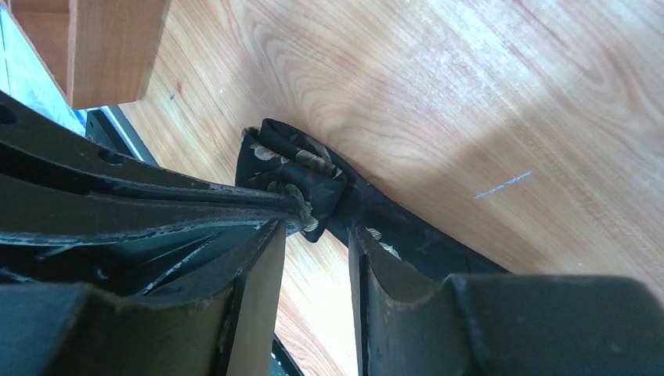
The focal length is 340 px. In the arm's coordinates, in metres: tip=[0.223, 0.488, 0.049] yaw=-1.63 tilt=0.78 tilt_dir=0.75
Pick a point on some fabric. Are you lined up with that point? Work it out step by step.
Fabric: at (289, 164)
Where the gripper would land, going straight down: (330, 216)
Offset right in the picture ≈ -0.021 m
Offset up in the picture ≈ 0.023 m
Picture right, in the arm's axes = (cos(yaw), sin(yaw)) = (cos(-1.63), sin(-1.63)) = (-0.059, -0.998)
Picture up, in the arm's axes = (-sin(yaw), cos(yaw)) = (0.998, -0.059)
Move = offset right * picture right + offset up * picture up = -0.021 * (-0.059, -0.998) + 0.023 * (0.998, -0.059) = (0.024, 0.020) m
New position = tip + move = (0.223, 0.488) + (0.024, 0.020) = (0.247, 0.508) m
Distance to move = sqrt(0.024^2 + 0.020^2) = 0.031 m
Lined up (within 0.02 m)? 0.031 >= 0.02, so no
